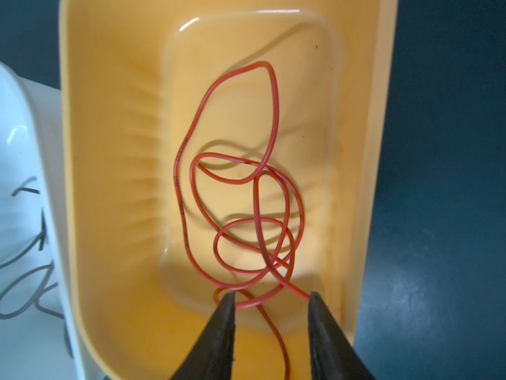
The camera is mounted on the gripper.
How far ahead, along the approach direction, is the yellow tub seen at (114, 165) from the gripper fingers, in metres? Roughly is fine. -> 0.07 metres
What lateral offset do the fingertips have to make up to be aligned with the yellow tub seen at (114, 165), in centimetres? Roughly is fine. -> Left: 10 centimetres
